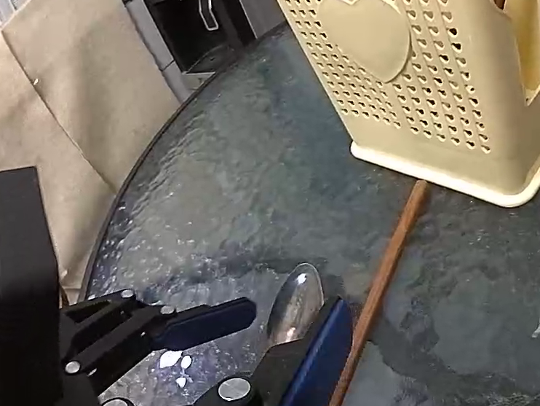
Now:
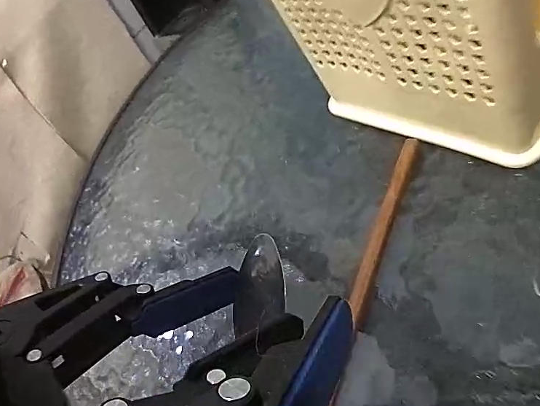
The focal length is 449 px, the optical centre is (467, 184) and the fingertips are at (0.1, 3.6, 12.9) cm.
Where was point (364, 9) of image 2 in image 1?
[385, 69]
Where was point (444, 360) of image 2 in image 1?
[445, 376]
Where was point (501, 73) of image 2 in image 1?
[495, 127]
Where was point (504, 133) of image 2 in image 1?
[499, 177]
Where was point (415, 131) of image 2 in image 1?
[425, 174]
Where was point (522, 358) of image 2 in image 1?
[515, 375]
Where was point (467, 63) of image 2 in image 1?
[468, 117]
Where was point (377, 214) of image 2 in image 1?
[388, 244]
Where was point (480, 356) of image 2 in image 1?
[478, 373]
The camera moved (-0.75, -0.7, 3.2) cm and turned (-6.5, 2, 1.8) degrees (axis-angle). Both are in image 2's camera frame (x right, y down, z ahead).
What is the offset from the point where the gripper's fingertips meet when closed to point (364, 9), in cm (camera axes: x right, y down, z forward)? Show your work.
In image 1: (385, 69)
Lens distortion: too large to triangulate
Depth: about 16.3 cm
Right of the camera: about -4.0 cm
Down from the camera: about -6.8 cm
Offset = (right, down, depth) - fingertips = (-4.0, -6.8, 16.3) - (0.1, 3.6, 12.9) = (-4.1, -10.4, 3.4) cm
If I closed now, would that point be between the fingertips? no
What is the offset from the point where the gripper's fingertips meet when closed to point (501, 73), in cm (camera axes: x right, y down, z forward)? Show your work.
In image 1: (495, 127)
Lens distortion: small
Without the rotation = (495, 127) rotated by (6.5, -2, -1.8) degrees = (477, 74)
Shift in x = 477 - 501 = -24 px
Pixels from centre = 477 - 467 = 10 px
Depth = (focal length * move right - pixels from centre * move ahead) / shift = (449 * (-0.75) - 10 * 3.2) / (-24) = (-336.75 - 32) / (-24) = -368.75 / (-24) = 15.4 cm
Right of the camera = (x - centre x) * depth / focal length = (501 - 467) * 15.4 / 449 = 1.2 cm
Down from the camera = (y - centre y) * depth / focal length = (73 - 184) * 15.4 / 449 = -3.8 cm
Offset = (right, down, depth) - fingertips = (1.2, -3.8, 15.4) - (0.1, 3.6, 12.9) = (1.1, -7.4, 2.5) cm
If I closed now, would that point be between the fingertips? no
